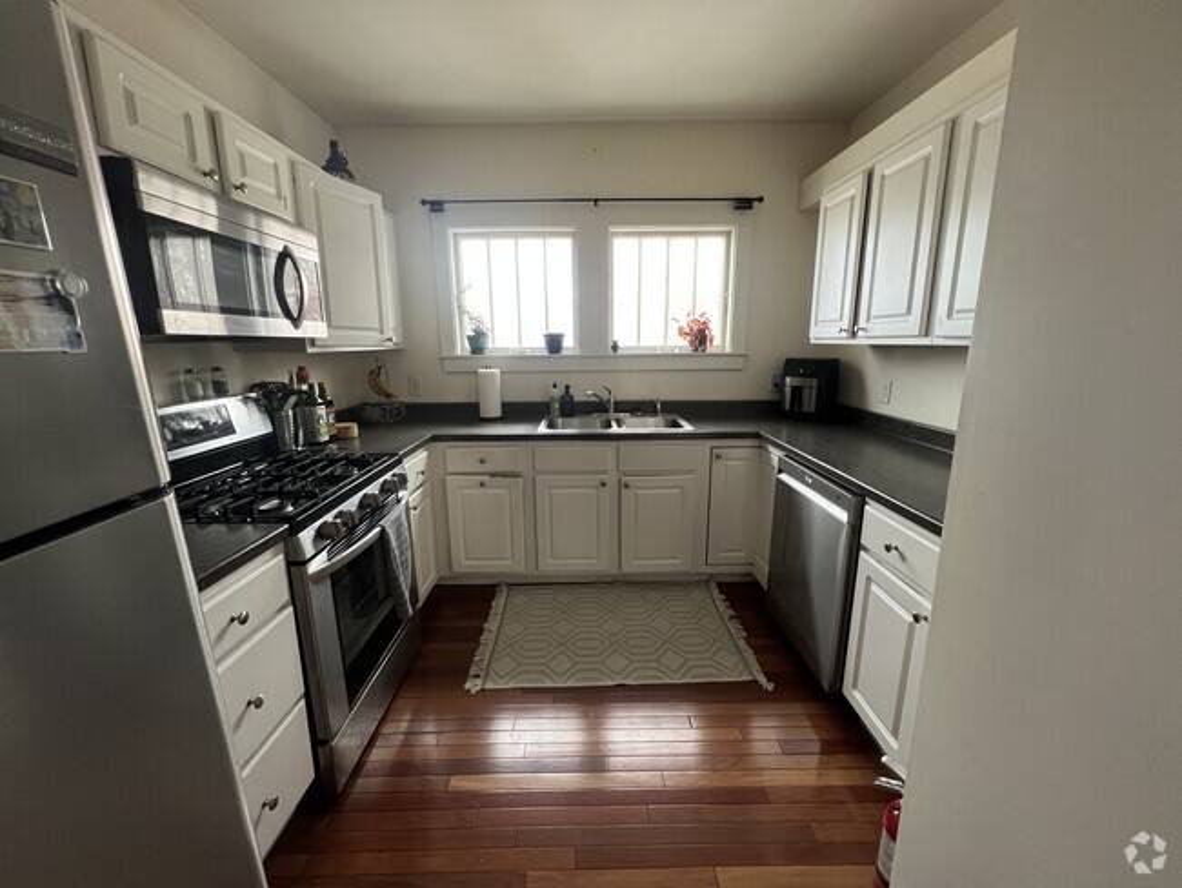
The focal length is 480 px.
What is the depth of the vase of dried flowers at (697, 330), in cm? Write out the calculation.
Edge pixels: (695, 313), (695, 353)
Actual span ≈ 25.6 cm
Span in pixels = 353 − 313 = 40 px
Depth = focal length × actual span / span in pixels = 480 × 25.6 / 40 = 307.2 cm
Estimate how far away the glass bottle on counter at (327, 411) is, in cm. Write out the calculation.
Edge pixels: (320, 381), (330, 439)
Actual span ≈ 29.1 cm
Span in pixels = √((330 − 320)² + (439 − 381)²) = 59 px
Depth = focal length × actual span / span in pixels = 480 × 29.1 / 59 = 236.7 cm
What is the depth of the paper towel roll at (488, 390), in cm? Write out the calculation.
Edge pixels: (488, 367), (490, 419)
Actual span ≈ 32.2 cm
Span in pixels = √((490 − 488)² + (419 − 367)²) = 52 px
Depth = focal length × actual span / span in pixels = 480 × 32.2 / 52 = 297.2 cm
